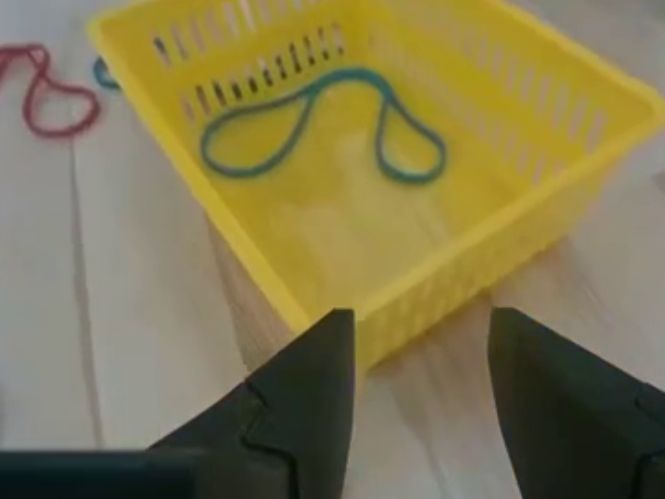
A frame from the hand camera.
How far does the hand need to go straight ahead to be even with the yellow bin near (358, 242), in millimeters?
94
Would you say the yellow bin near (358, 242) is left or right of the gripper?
left
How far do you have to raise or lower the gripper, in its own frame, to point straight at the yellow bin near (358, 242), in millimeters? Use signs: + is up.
-20
